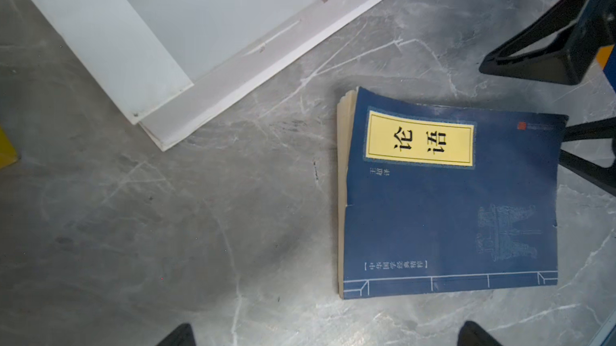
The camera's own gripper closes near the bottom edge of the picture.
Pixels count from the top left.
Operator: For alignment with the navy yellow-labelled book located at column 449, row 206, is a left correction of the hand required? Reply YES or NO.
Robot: NO.
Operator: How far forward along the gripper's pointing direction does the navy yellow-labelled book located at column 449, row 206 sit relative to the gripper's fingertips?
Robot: 0.112 m.
